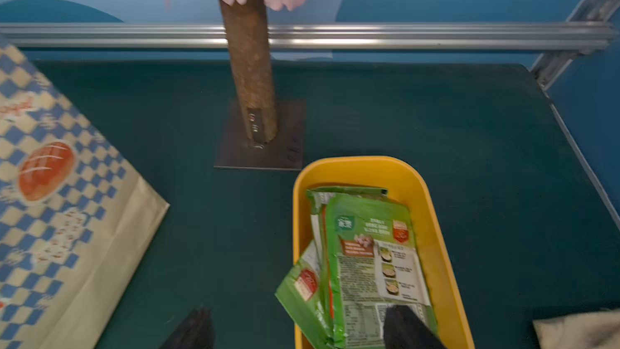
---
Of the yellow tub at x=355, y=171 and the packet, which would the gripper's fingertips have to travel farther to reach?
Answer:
the yellow tub
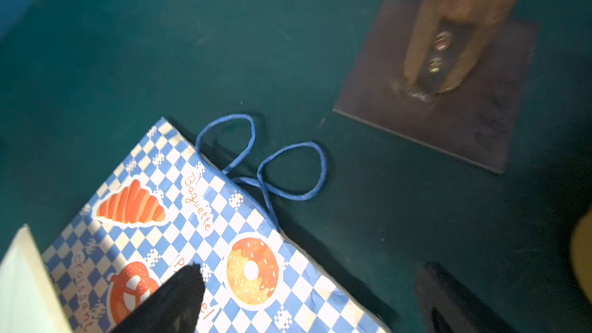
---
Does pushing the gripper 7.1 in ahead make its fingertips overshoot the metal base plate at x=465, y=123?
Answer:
yep
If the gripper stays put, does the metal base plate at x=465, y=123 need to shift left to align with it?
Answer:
yep
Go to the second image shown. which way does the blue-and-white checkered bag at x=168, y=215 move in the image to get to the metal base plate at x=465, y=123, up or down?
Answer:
up
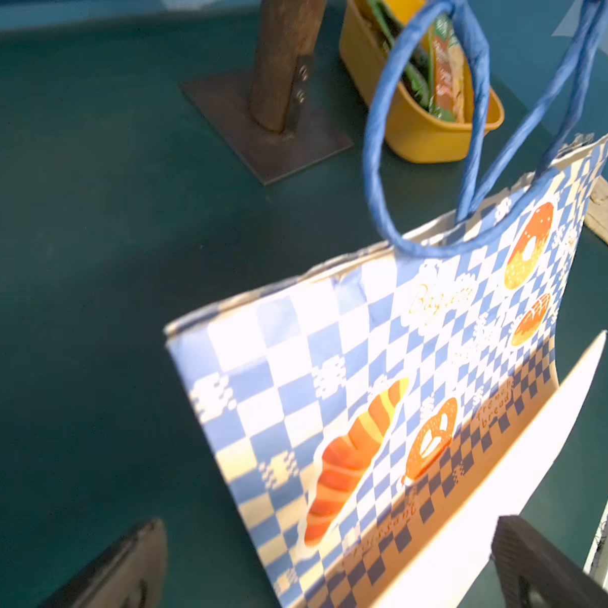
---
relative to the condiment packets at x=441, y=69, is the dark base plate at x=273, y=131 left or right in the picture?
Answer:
left
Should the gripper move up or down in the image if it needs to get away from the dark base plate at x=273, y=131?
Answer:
down
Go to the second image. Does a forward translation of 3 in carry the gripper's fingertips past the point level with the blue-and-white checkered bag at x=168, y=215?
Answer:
nope
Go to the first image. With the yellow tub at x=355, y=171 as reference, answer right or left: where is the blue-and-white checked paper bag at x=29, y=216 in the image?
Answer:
left
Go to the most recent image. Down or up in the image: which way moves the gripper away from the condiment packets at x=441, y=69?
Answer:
down
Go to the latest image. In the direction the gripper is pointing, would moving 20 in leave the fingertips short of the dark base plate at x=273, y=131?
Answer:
nope
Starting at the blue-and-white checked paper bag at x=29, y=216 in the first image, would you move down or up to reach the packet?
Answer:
down
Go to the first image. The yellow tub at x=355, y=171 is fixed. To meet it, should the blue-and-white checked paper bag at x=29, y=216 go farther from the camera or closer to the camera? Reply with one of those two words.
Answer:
farther
